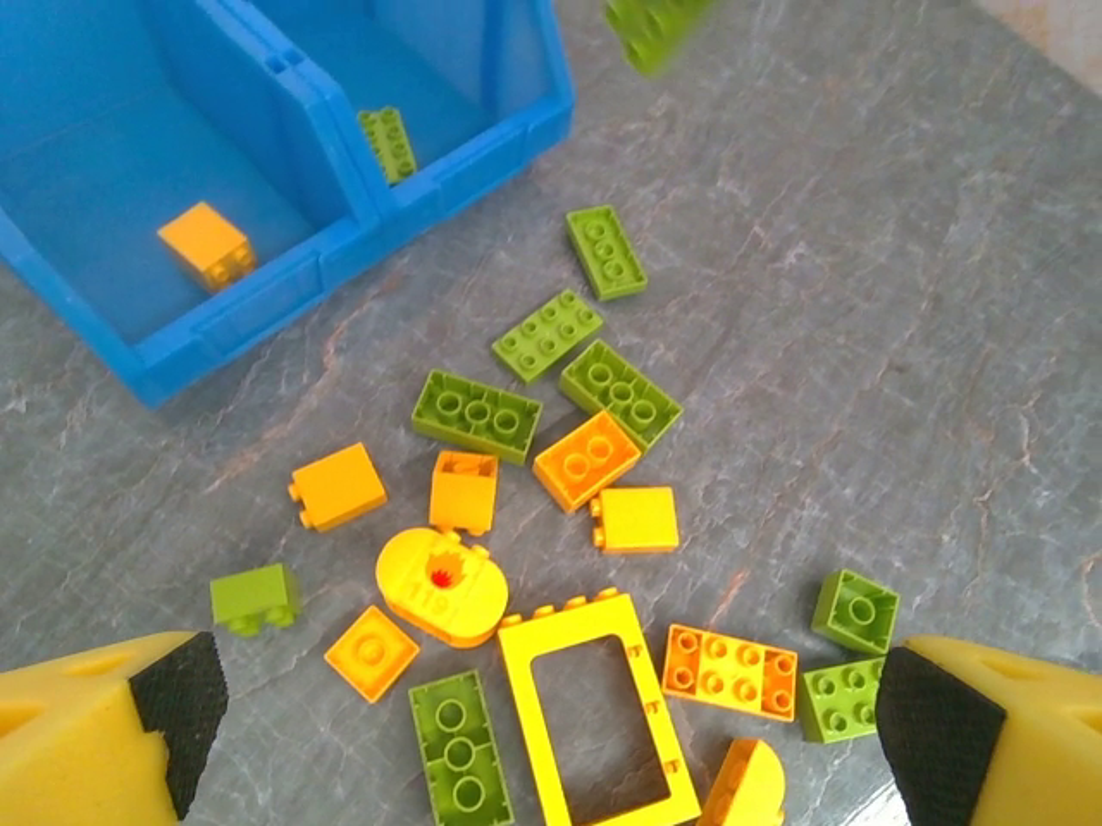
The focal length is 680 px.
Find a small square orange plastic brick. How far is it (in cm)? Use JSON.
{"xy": [372, 653], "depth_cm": 31.7}
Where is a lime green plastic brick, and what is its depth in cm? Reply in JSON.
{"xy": [469, 792], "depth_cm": 28.9}
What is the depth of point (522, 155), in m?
0.427
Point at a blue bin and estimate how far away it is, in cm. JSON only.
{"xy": [147, 110], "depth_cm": 44.9}
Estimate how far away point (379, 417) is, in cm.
37.9
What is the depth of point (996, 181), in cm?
51.0
